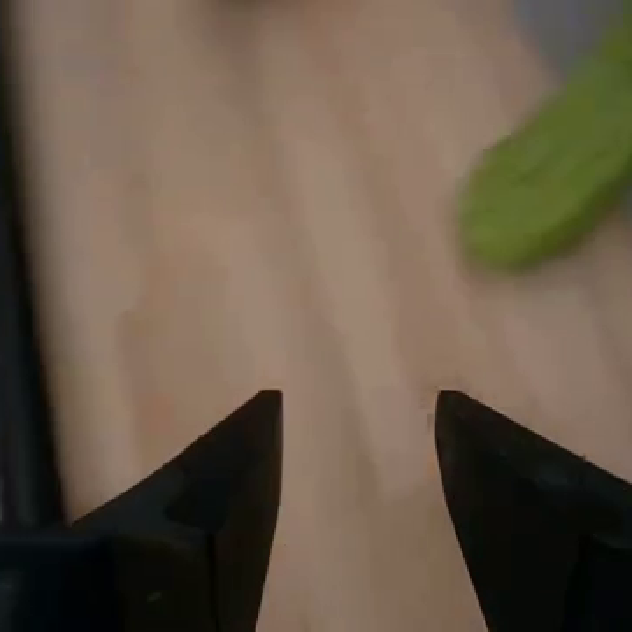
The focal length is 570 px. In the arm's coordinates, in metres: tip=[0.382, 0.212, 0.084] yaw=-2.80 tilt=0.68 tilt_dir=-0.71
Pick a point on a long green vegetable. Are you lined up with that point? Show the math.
Long green vegetable: pixel (615, 130)
Going straight down, the gripper lands at: (452, 435)
Offset right in the picture ≈ 0.057 m
Offset up in the picture ≈ 0.086 m
Picture right, in the arm's axes = (cos(yaw), sin(yaw)) = (cos(-2.80), sin(-2.80)) = (-0.942, -0.335)
Picture up, in the arm's axes = (-sin(yaw), cos(yaw)) = (0.335, -0.942)
Move = offset right · picture right + offset up · picture up = 0.057 · (-0.942, -0.335) + 0.086 · (0.335, -0.942) = (-0.025, -0.100) m
Target = tip + move = (0.382, 0.212) + (-0.025, -0.100) = (0.357, 0.112) m
Length of the move = √((-0.025)² + (-0.100)²) = 0.103 m
Lined up (within 0.02 m)? 0.103 ≥ 0.02, so no
